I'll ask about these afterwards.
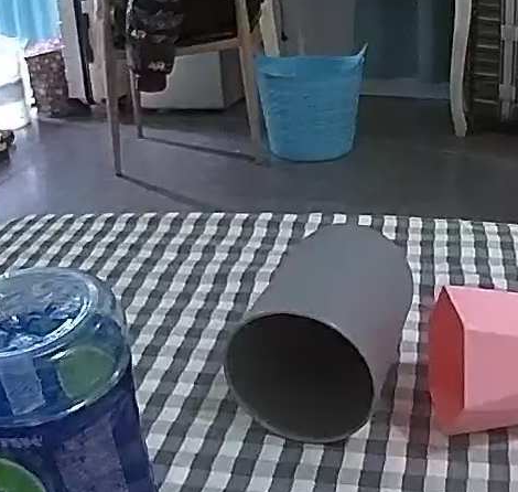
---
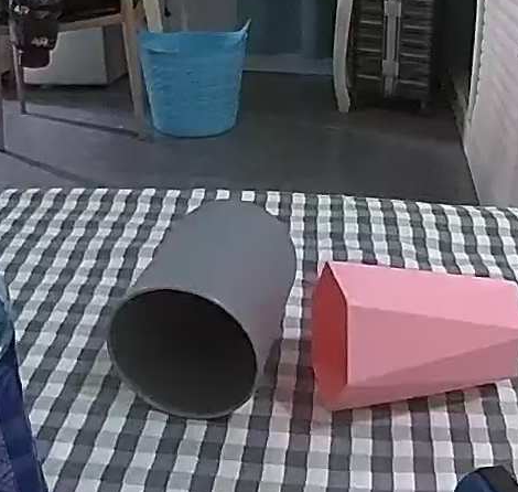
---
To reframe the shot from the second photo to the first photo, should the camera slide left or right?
Left.
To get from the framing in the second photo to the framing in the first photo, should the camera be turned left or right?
Left.
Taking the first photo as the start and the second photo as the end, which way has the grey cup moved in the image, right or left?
Left.
